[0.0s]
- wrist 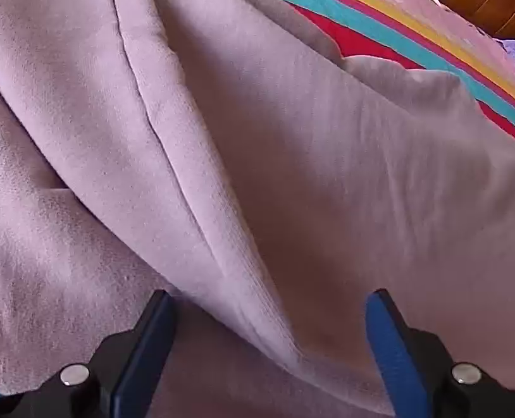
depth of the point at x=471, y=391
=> approx. 2.6 inches
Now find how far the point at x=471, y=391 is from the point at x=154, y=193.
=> approx. 4.0 inches
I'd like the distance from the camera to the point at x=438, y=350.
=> approx. 3.2 inches
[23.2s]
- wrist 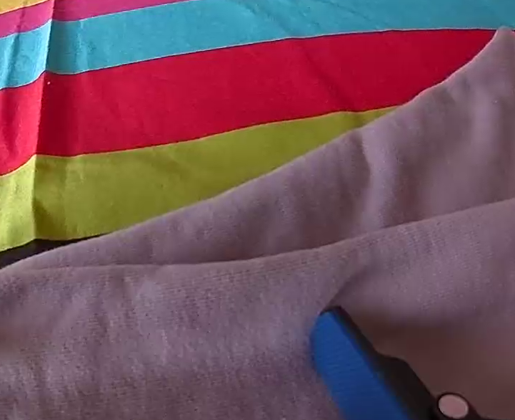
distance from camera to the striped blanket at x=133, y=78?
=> approx. 8.4 inches
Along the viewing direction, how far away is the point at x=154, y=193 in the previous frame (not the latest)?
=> approx. 4.7 inches
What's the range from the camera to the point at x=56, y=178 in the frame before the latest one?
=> approx. 4.7 inches
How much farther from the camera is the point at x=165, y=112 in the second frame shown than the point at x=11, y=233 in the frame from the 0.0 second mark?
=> 3.6 inches
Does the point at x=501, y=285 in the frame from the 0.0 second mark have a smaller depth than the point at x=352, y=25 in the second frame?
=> yes
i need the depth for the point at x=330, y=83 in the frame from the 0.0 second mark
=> approx. 7.3 inches
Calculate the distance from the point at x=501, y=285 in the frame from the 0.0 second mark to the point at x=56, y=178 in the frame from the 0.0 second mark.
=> approx. 9.4 inches
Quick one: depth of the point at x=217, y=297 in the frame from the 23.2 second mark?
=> approx. 4.3 inches
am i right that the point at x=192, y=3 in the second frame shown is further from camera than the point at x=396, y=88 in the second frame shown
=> yes
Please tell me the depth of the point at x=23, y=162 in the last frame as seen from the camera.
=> approx. 6.7 inches
